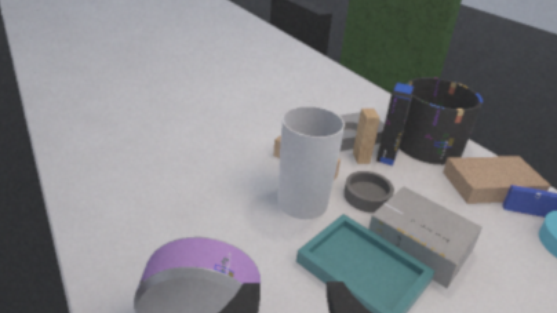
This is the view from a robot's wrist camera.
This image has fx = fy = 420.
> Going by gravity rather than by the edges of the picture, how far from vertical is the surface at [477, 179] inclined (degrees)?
89 deg
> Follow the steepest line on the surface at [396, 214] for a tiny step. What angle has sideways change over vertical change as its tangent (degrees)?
90 deg
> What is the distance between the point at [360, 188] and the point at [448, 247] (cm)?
12.9 cm
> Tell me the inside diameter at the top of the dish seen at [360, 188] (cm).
4.5 cm
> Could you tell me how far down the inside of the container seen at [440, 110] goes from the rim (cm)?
7.6 cm
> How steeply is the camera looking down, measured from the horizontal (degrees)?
35 deg
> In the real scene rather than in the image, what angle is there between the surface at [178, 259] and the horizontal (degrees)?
17 deg
